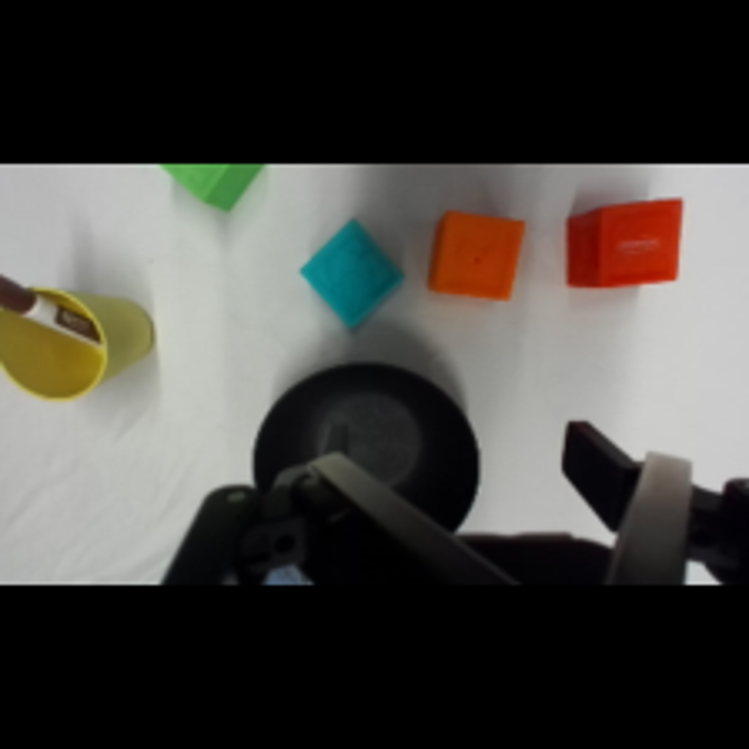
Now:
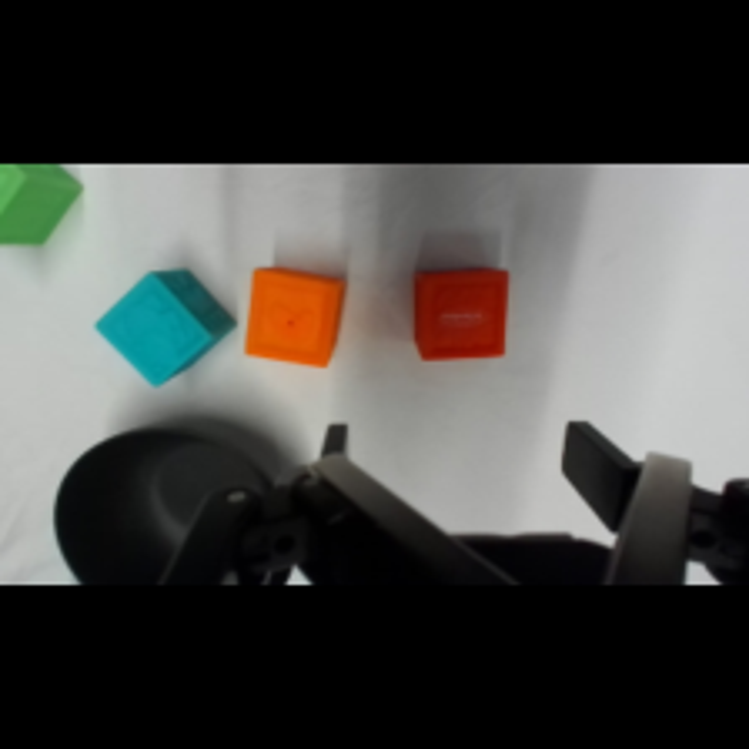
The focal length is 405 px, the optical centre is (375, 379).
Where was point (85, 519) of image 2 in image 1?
[271, 463]
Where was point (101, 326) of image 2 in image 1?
[305, 271]
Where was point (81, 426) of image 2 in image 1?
[251, 383]
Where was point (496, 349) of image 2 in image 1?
[670, 274]
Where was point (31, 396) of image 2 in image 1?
[207, 356]
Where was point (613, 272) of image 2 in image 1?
out of view
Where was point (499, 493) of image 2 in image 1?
[647, 431]
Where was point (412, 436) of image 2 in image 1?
[564, 377]
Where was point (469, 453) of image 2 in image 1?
[618, 392]
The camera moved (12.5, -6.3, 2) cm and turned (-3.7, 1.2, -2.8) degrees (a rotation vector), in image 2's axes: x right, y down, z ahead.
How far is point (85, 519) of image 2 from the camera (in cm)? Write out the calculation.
Match in image 1: (271, 463)
Lens distortion: small
With the camera's turn undone = (271, 463) rotated by (3.7, -1.2, 2.8) degrees = (260, 431)
Disparity in x = 260 - 85 = 175 px
Pixels from centre = 260 - 375 = -115 px
Depth = (focal length * move right - pixels from centre * move ahead) / disparity = (405 * 12.5 - (-115) * 2) / 175 = (5062.5 - (-230)) / 175 = 5292.5 / 175 = 30.2 cm
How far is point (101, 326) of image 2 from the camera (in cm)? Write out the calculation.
Match in image 1: (305, 271)
Lens distortion: small
With the camera's turn undone = (305, 271) rotated by (3.7, -1.2, 2.8) degrees = (301, 238)
Disparity in x = 301 - 101 = 200 px
Pixels from centre = 301 - 375 = -74 px
Depth = (focal length * move right - pixels from centre * move ahead) / disparity = (405 * 12.5 - (-74) * 2) / 200 = (5062.5 - (-148)) / 200 = 5210.5 / 200 = 26.1 cm
